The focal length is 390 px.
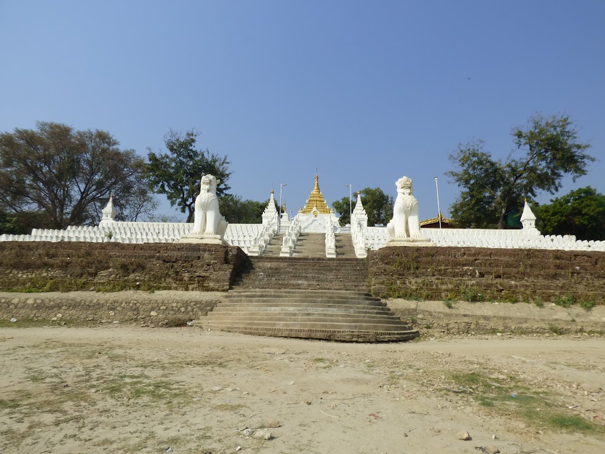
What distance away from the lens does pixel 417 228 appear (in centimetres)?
1191

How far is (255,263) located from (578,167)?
2700 centimetres

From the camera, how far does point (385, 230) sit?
20525 mm

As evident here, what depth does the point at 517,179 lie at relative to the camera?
28912mm

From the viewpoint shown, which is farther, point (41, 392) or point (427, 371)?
point (427, 371)

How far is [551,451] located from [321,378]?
242 cm

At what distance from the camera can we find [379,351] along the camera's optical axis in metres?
6.51

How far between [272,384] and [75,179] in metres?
31.5

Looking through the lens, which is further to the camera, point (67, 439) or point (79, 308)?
point (79, 308)

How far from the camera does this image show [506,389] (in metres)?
4.50

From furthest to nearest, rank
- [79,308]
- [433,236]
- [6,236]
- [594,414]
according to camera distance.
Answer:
[433,236], [6,236], [79,308], [594,414]

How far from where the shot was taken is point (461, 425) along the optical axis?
3385 millimetres

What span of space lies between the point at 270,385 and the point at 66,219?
31.6 m

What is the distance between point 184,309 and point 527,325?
7.67 m

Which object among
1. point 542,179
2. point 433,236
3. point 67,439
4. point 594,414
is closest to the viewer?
point 67,439

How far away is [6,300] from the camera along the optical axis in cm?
911

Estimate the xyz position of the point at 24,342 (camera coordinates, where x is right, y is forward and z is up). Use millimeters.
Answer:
(-4396, 6153, -1831)

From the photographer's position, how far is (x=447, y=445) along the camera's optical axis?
3.00 meters

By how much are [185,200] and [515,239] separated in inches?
926

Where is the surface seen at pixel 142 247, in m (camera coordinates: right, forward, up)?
(-4.29, 10.39, -0.54)

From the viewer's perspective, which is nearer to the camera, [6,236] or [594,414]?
[594,414]

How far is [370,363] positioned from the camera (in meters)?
5.48

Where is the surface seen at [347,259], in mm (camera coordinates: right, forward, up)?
(1371, 11970, -1016)
